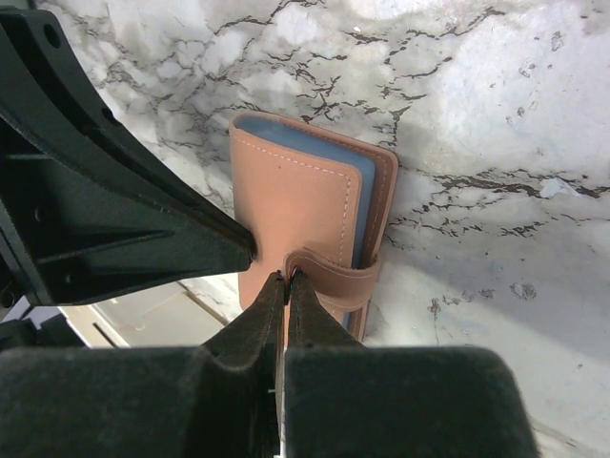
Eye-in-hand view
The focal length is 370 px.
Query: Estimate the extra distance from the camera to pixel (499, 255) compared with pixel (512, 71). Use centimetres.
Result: Looks like 2.3 centimetres.
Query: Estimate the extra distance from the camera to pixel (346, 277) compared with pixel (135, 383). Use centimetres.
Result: Looks like 11.0 centimetres.
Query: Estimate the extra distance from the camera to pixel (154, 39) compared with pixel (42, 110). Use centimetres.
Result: Looks like 8.4 centimetres.
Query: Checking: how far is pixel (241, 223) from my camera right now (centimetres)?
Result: The depth is 17.0 centimetres.
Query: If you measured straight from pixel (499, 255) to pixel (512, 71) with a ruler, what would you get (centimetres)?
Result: Best guess: 5.8 centimetres.
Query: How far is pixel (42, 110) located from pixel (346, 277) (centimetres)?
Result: 11.6 centimetres
